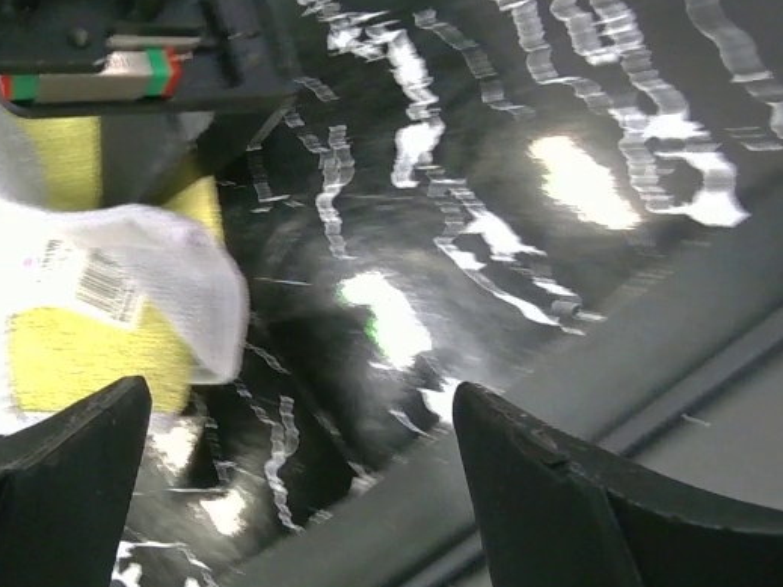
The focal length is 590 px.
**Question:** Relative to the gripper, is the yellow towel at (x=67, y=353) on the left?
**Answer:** yes

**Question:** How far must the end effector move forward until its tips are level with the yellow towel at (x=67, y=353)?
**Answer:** about 1.2 inches

